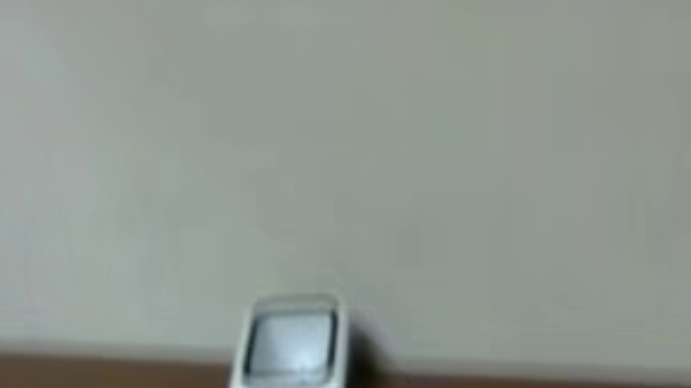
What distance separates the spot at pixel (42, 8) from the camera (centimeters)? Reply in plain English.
The spot at pixel (42, 8) sits 68.7 cm from the camera.

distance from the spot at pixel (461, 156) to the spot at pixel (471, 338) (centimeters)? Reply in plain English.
The spot at pixel (461, 156) and the spot at pixel (471, 338) sit about 17.1 cm from each other.

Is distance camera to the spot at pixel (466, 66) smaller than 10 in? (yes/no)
No

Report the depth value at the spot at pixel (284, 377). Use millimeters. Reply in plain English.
The estimated depth of the spot at pixel (284, 377) from the camera is 616 mm.

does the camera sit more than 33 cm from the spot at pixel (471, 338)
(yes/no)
Yes

